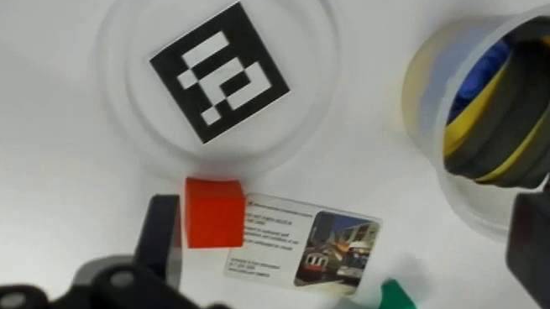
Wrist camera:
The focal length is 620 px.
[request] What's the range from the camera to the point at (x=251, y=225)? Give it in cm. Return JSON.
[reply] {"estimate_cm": 35.6}
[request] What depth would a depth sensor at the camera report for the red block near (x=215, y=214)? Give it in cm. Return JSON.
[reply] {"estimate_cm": 31.7}
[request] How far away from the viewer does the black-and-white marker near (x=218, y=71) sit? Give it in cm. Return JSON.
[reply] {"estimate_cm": 32.2}
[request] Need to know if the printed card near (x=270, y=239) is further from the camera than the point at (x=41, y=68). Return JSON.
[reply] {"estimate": true}
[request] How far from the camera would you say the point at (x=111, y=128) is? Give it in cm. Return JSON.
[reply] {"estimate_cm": 32.1}
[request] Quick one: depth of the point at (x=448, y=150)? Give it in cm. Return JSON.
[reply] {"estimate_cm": 31.6}
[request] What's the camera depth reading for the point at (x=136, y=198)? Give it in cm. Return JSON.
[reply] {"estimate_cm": 33.8}
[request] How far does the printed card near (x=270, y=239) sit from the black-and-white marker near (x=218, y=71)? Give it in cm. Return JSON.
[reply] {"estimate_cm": 10.5}
